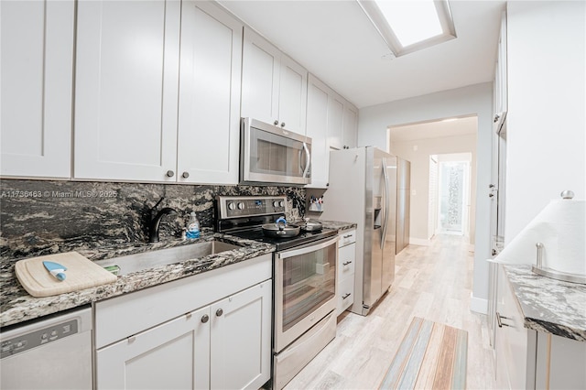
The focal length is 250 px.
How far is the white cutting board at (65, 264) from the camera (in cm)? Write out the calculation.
Edge pixels: (21, 286), (110, 271)
Actual size: about 31.6 cm
Size in pixels = sqrt((110 - 21)^2 + (286 - 271)^2) = 90 px
Distance from the camera = focal length * actual size / size in pixels = 250 * 31.6 / 90 = 87.8 cm
